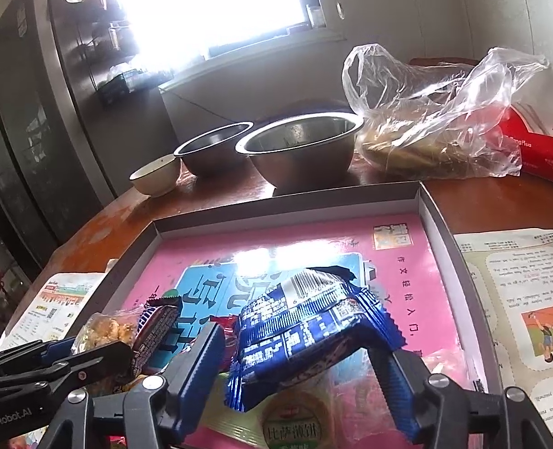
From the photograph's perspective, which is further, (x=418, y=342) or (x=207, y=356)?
(x=418, y=342)

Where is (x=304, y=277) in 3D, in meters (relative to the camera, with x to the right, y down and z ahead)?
(0.013, 0.024, 0.126)

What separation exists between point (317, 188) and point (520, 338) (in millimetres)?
281

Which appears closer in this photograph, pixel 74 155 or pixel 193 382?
pixel 193 382

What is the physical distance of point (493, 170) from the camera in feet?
0.875

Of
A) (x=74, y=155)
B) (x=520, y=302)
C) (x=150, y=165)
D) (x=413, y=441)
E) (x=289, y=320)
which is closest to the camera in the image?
(x=413, y=441)

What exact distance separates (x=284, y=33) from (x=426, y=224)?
50.19 inches

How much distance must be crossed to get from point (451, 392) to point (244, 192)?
1.253ft

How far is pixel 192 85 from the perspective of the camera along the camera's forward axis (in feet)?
4.016

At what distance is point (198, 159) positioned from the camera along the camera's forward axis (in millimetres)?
488

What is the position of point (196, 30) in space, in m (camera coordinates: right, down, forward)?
(-0.427, -1.003, 1.139)

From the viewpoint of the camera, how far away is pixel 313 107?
1.226m

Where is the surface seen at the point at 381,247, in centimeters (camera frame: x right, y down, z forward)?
(8.5, 1.8, 21.7)

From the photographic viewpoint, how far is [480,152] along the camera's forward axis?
0.247m

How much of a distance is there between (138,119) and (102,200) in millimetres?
426

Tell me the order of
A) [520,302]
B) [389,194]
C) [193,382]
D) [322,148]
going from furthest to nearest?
[322,148] > [389,194] > [520,302] > [193,382]

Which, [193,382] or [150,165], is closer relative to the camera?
[193,382]

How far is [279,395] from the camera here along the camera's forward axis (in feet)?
0.339

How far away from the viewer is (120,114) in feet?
3.146

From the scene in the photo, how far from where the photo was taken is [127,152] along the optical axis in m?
1.004

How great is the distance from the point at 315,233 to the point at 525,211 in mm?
233

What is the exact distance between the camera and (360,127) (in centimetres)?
31.7

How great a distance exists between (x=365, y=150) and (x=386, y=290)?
228 millimetres
